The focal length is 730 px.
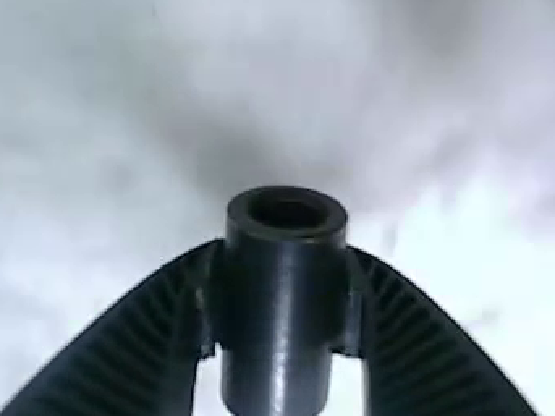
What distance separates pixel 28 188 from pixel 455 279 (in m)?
0.090

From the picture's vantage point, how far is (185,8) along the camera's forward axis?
0.424 feet

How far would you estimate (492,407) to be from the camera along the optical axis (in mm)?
93

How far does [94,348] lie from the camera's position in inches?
4.09

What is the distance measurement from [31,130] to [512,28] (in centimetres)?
9.2

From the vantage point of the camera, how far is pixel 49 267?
0.159 meters

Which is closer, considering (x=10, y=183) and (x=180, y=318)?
(x=180, y=318)

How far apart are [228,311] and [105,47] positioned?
0.174ft

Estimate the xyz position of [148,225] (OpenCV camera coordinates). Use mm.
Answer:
(-27, 4, 152)

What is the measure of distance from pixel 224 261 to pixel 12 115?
0.173 ft

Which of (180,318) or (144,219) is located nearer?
(180,318)

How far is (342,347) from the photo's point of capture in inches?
4.94

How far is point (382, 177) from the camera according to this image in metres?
0.142

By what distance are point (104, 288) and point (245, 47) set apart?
63 millimetres

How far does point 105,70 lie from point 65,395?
6.4 cm

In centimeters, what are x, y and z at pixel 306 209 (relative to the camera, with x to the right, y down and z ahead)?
(0.5, 0.0, 12.7)

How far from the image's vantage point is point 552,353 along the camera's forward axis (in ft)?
0.521

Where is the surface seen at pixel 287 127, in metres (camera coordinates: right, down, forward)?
(0.002, -0.016, 0.139)

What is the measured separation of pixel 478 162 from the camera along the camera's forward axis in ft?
0.455

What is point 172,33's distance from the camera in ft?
0.432

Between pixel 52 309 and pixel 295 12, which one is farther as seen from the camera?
pixel 52 309
